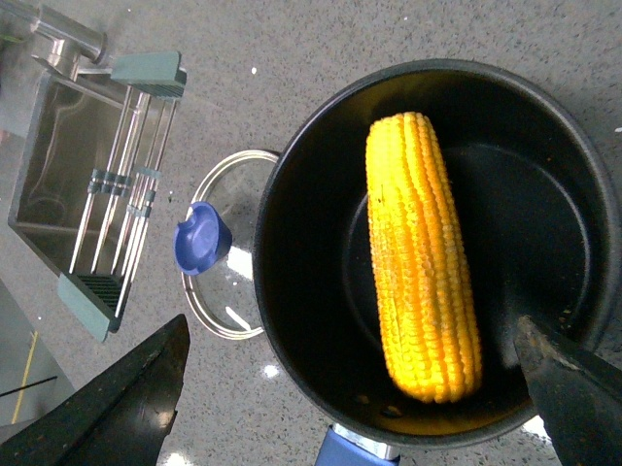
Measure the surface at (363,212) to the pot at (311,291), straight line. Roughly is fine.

Around 7 cm

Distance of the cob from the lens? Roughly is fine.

Around 19 cm

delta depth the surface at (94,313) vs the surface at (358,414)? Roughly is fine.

Around 34 cm

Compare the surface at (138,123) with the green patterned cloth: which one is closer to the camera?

Not in this picture

